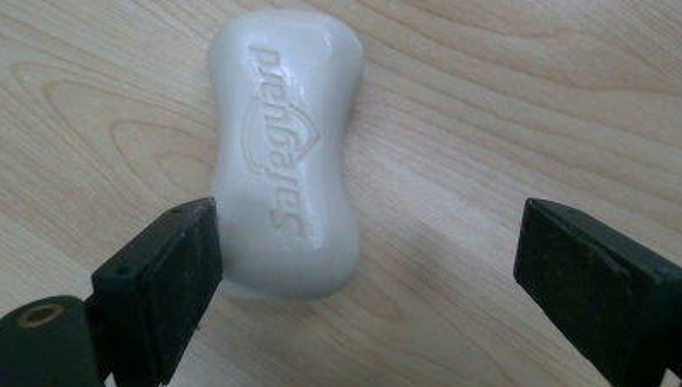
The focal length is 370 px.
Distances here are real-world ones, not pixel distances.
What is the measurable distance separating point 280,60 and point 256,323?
3.41 inches

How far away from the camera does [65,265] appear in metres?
0.129

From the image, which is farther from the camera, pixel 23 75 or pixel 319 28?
pixel 23 75

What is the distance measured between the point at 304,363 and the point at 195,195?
71 mm

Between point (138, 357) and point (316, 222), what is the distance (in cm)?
5.3

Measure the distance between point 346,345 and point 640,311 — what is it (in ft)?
0.287

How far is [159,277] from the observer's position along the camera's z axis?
0.064 m

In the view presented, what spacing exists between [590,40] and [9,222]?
229mm

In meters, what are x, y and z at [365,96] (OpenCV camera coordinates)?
(0.009, -0.037, 0.141)

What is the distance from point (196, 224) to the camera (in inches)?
3.10

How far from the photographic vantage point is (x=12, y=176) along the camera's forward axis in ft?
0.436

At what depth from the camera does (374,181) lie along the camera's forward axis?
136mm

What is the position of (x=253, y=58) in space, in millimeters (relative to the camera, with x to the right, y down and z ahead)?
(-26, -40, 109)

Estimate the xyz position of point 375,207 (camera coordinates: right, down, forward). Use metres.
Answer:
(0.013, 0.005, 0.134)

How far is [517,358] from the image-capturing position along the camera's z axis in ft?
0.419

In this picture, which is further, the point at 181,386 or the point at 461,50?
the point at 461,50

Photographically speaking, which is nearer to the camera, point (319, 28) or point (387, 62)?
point (319, 28)

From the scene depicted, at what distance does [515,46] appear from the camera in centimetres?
14.5

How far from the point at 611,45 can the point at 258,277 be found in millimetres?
159

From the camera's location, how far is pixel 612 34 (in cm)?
14.7

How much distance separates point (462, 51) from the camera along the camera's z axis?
144 millimetres
